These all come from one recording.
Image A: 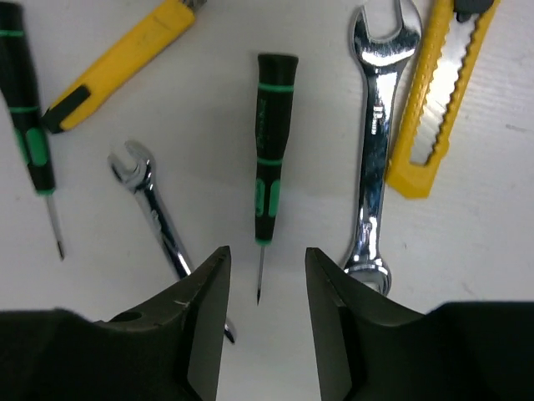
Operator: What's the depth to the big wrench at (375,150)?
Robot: about 16 centimeters
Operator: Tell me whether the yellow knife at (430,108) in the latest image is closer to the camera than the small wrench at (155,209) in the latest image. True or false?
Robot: true
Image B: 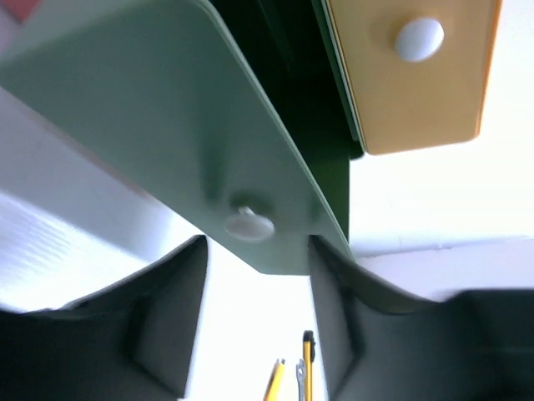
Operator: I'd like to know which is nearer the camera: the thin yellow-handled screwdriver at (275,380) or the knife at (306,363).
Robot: the thin yellow-handled screwdriver
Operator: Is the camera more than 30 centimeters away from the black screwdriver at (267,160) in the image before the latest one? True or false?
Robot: false
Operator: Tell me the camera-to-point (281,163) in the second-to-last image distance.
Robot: about 16 centimeters
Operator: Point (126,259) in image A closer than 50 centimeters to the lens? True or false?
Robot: true
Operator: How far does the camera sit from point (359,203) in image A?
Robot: about 18 centimeters
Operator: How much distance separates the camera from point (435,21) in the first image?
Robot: about 13 centimeters
